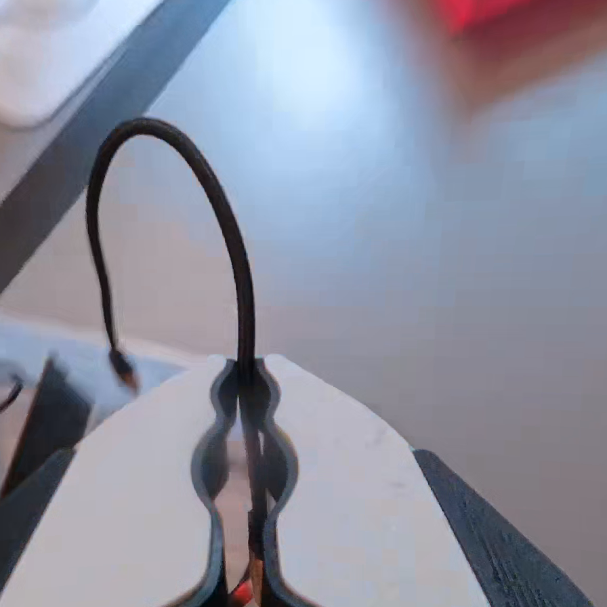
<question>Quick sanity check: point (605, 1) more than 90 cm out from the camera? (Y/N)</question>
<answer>N</answer>
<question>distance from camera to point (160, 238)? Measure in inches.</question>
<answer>15 in</answer>
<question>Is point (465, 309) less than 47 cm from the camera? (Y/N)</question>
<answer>Y</answer>
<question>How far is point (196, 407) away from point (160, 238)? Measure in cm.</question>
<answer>30 cm</answer>
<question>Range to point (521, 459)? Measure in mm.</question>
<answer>332 mm</answer>
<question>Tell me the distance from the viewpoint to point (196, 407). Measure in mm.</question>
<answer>102 mm</answer>
